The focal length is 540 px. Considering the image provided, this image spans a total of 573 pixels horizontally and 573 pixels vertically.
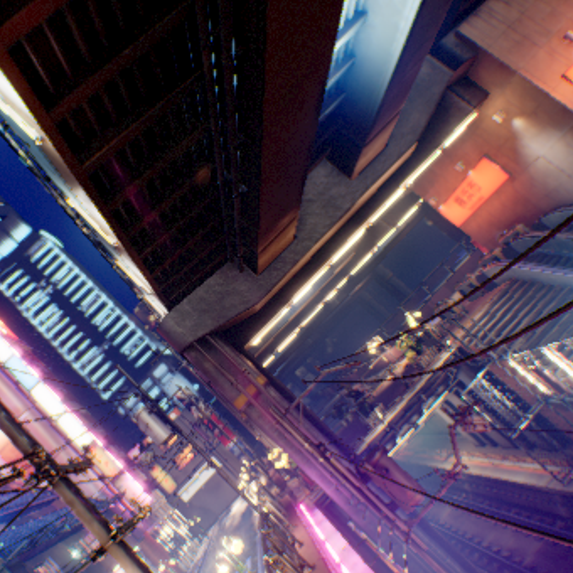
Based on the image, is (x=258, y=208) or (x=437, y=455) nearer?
(x=258, y=208)

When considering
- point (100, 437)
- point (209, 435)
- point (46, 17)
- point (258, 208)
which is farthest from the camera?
point (100, 437)

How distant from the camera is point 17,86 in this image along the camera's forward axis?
23.1 ft

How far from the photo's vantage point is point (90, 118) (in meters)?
9.30

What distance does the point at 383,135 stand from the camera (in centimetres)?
2149

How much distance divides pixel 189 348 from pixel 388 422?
32.3ft

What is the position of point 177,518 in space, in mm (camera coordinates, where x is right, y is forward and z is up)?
(-11387, 53178, -23861)

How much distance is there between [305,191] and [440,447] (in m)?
24.0

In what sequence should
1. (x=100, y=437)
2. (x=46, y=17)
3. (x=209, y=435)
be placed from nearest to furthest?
(x=46, y=17)
(x=209, y=435)
(x=100, y=437)

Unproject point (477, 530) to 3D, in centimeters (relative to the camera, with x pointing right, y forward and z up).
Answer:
(911, 2777, -1206)

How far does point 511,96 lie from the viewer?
81.4 feet

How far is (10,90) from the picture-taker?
23.8ft

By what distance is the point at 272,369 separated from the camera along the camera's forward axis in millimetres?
57462

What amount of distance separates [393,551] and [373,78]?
52.0ft

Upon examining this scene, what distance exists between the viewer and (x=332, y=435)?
2119 centimetres

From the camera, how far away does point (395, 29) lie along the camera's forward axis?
1483 centimetres

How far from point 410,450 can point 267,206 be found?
33.8 m

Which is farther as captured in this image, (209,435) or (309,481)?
(209,435)

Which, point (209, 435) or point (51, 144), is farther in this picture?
point (209, 435)

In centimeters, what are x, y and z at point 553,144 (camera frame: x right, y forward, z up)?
(1096, 2523, 593)

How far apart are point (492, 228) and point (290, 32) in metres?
26.0

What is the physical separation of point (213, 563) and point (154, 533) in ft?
33.6

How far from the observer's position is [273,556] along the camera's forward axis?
29.2ft
